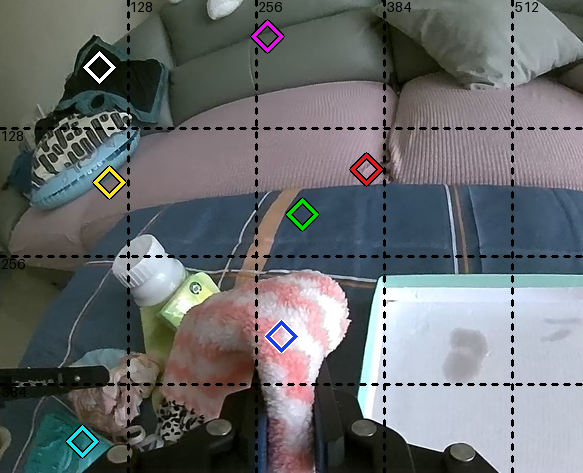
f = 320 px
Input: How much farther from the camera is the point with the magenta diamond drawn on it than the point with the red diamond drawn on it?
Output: 39.0 centimeters
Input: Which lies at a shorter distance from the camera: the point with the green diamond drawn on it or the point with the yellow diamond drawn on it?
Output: The point with the green diamond drawn on it
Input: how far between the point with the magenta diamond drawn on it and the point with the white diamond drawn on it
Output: 69.6 centimeters
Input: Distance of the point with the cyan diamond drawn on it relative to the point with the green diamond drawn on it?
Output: 31.1 centimeters
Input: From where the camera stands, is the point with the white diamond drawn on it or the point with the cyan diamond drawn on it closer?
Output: The point with the cyan diamond drawn on it
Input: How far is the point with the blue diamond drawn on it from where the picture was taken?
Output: 9.5 centimeters
